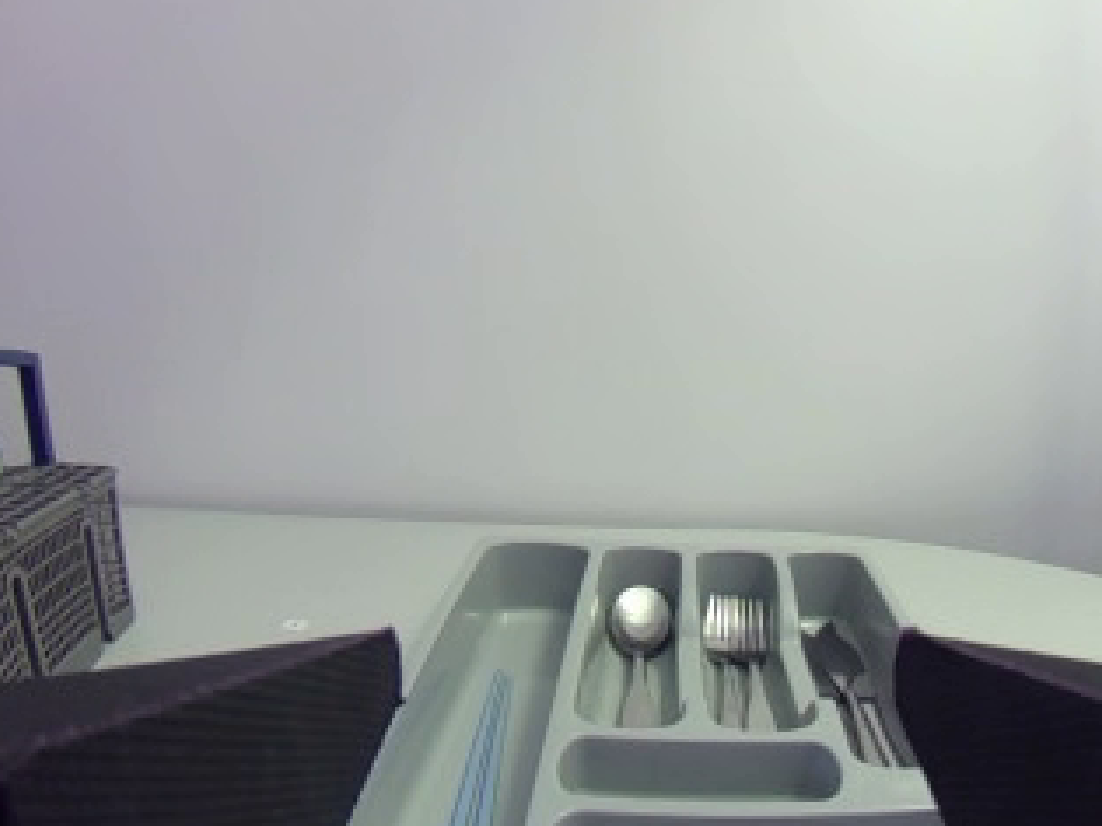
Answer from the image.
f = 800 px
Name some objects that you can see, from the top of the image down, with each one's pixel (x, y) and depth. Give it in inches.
1. silver spoon: [638, 617], 21.1 in
2. silver fork: [736, 631], 21.0 in

